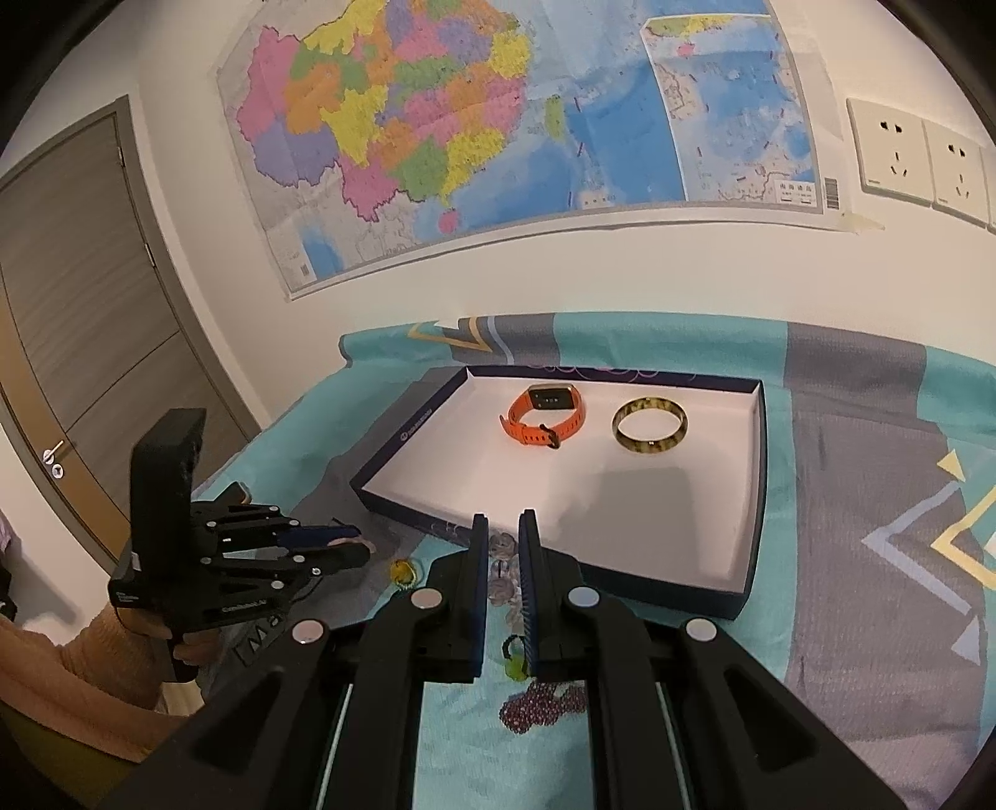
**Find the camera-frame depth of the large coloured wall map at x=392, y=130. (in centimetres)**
Close to 35.3 centimetres.

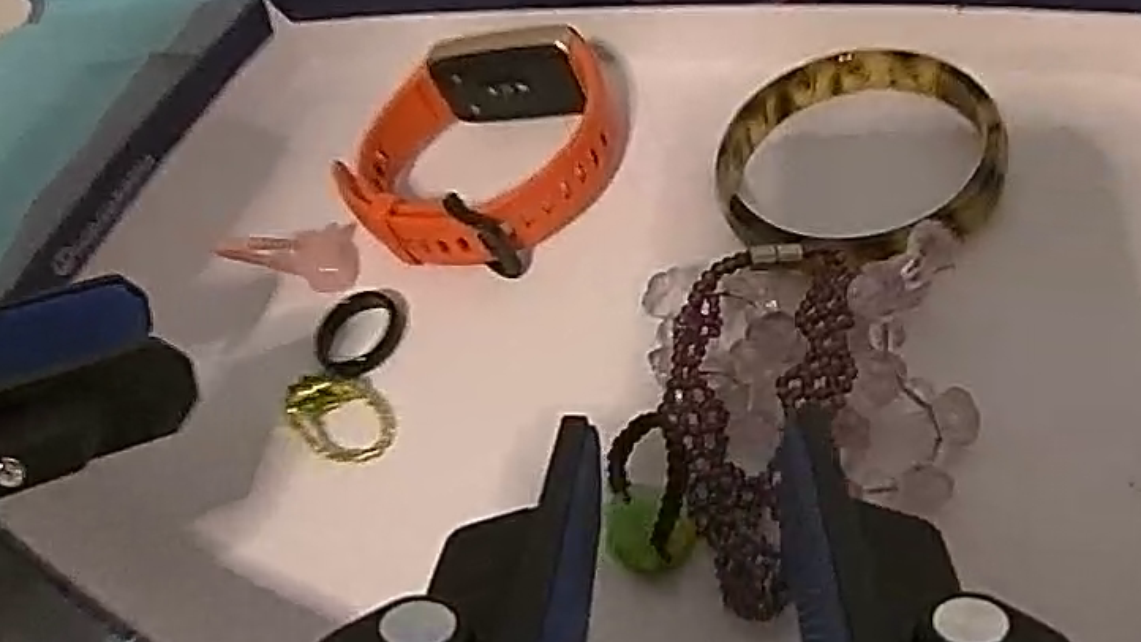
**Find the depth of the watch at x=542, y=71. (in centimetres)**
Close to 23.4 centimetres.

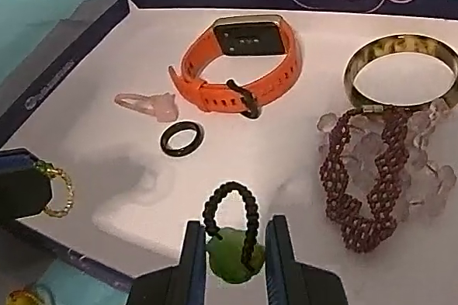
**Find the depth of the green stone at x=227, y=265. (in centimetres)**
Close to 12.2 centimetres.

